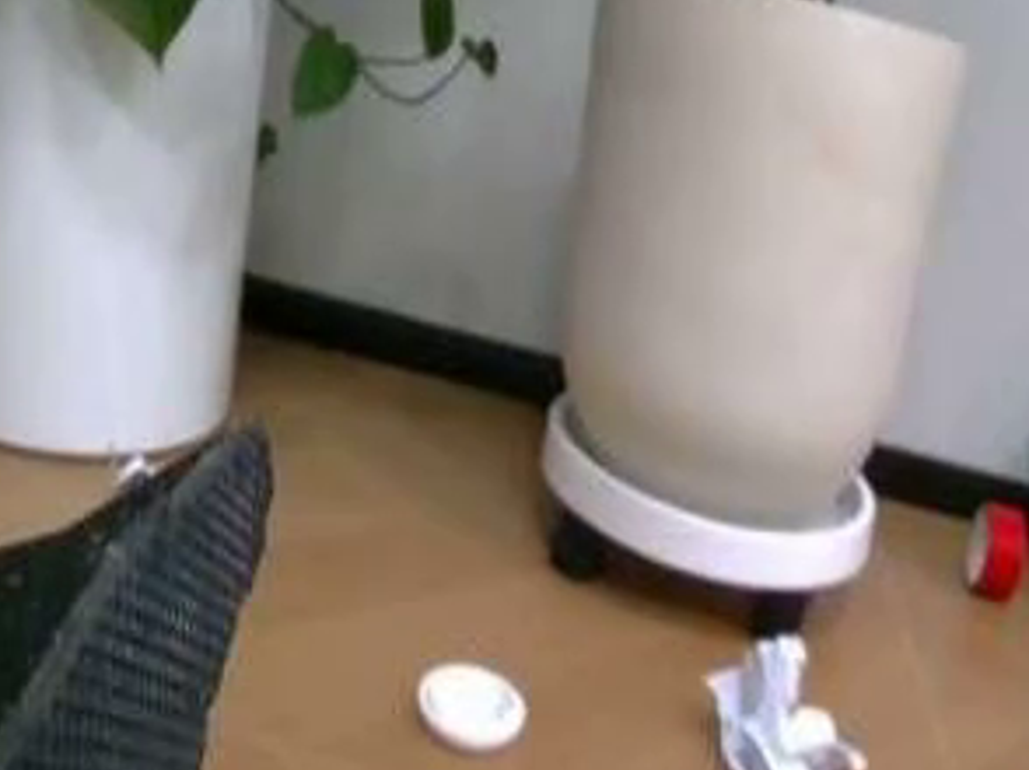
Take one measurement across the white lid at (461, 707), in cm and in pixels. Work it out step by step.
True size ≈ 8.8 cm
Edge pixels: (421, 707), (523, 707)
Size in pixels = 523 - 421 = 102 px
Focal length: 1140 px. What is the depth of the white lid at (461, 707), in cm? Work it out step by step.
Distance = focal length · true size / size in pixels = 1140 · 8.8 / 102 = 98.4 cm
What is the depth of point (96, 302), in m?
1.191
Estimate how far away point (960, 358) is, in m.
1.648
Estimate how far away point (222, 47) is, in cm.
121.7
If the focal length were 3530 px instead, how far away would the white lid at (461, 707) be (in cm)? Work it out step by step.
Distance = focal length · true size / size in pixels = 3530 · 8.8 / 102 = 304.5 cm
